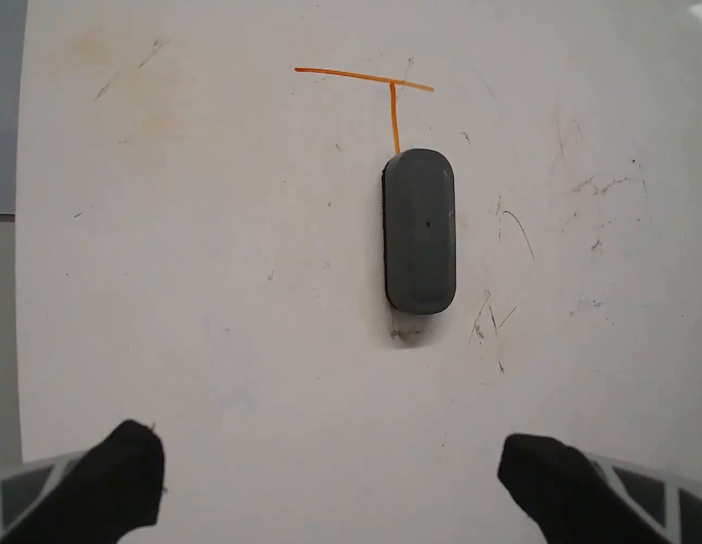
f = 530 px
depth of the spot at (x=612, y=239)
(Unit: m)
About 0.573 m.
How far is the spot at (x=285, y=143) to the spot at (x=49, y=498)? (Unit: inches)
About 12.4 in.
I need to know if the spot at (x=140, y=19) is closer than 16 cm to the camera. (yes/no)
No.
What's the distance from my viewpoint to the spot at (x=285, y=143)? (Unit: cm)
About 36.2 cm.
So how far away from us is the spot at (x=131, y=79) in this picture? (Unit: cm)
About 30.5 cm.
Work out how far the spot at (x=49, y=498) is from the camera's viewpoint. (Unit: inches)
About 2.9 in.
